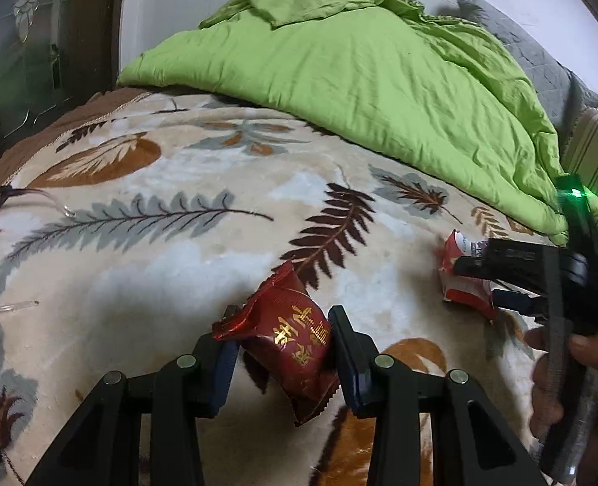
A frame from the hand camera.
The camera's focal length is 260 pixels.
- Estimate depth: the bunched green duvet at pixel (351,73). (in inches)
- It's roughly 14.6 inches from the lens.
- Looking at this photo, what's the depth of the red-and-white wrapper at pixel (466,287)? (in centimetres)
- Somewhere near 19.5 centimetres.
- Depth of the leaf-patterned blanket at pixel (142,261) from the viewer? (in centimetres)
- Depth: 14.9 centimetres.
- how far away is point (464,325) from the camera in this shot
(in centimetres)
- Looks like 18.3 centimetres.
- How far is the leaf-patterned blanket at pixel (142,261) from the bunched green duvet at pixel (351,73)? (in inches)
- Straight line: 16.9 inches.
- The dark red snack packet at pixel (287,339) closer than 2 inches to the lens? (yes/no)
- no
